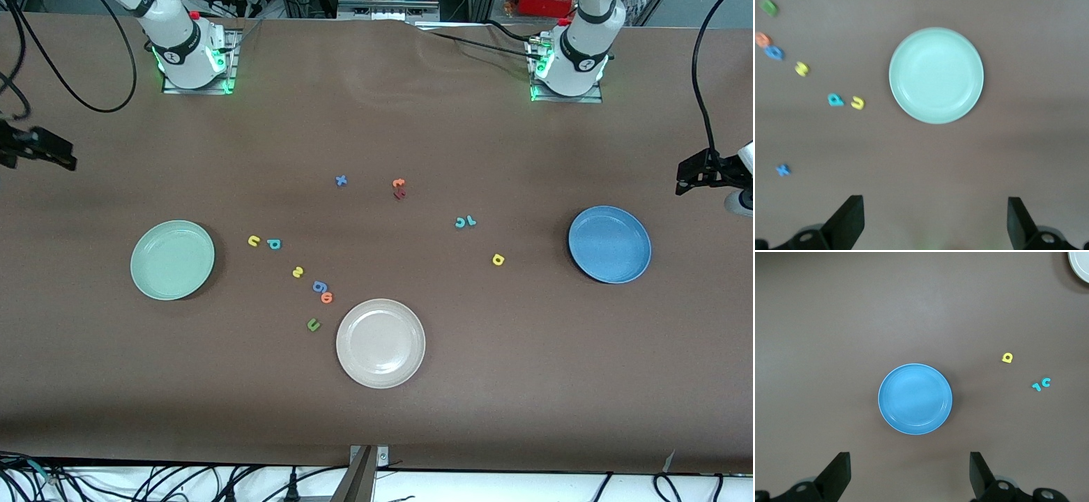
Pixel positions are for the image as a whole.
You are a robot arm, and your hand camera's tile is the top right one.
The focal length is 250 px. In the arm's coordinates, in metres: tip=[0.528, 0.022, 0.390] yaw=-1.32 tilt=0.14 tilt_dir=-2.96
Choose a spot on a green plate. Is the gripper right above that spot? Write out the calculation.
Green plate: at (936, 75)
Where the gripper would land: (949, 95)
Error right in the picture ≈ -0.026 m
Error up in the picture ≈ 0.046 m
Picture right, in the arm's axes = (cos(yaw), sin(yaw)) = (cos(-1.32), sin(-1.32)) = (0.248, -0.969)
Picture up, in the arm's axes = (-sin(yaw), cos(yaw)) = (0.969, 0.248)
Move = error right × picture right + error up × picture up = -0.026 × (0.248, -0.969) + 0.046 × (0.969, 0.248) = (0.038, 0.037) m
New position = tip + move = (0.528, 0.022) + (0.038, 0.037) = (0.566, 0.059) m
Distance to move = √(0.038² + 0.037²) = 0.053 m
Lined up (within 0.02 m)? 0.053 ≥ 0.02, so no
